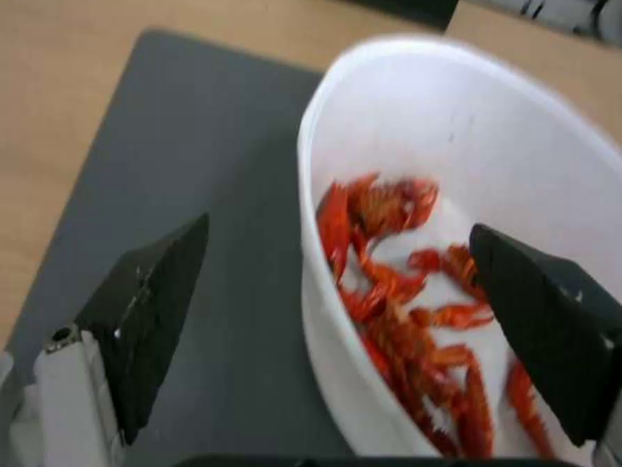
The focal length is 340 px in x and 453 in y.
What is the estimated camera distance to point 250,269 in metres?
0.236

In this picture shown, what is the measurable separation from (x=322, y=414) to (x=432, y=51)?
7.86 inches

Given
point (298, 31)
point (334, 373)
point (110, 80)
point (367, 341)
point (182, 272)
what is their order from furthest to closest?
1. point (298, 31)
2. point (110, 80)
3. point (367, 341)
4. point (334, 373)
5. point (182, 272)

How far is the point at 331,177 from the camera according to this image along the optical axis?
10.07 inches

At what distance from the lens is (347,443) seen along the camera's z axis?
0.195 metres

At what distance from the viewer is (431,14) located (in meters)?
0.446

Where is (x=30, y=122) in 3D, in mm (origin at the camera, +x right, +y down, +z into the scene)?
(-211, -62, 251)

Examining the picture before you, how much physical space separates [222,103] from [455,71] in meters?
0.195

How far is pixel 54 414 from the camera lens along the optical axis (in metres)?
0.061

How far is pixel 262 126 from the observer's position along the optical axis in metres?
0.304

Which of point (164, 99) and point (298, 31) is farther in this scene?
point (298, 31)

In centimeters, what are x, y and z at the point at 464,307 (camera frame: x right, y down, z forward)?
(11.2, 4.1, 24.5)

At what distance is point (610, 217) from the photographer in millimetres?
224

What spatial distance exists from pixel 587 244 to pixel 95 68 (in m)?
0.402

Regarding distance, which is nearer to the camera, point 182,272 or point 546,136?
point 182,272

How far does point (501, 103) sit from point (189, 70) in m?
0.267

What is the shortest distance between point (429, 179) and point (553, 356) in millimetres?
213

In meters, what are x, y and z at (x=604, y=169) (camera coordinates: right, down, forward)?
(0.199, -0.032, 0.226)

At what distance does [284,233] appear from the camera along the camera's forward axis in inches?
10.09

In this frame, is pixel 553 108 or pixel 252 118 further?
pixel 252 118

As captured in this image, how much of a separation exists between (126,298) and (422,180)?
25.5 cm

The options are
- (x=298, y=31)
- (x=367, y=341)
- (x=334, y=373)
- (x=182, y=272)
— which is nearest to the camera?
(x=182, y=272)

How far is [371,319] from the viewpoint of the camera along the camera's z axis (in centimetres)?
22.0
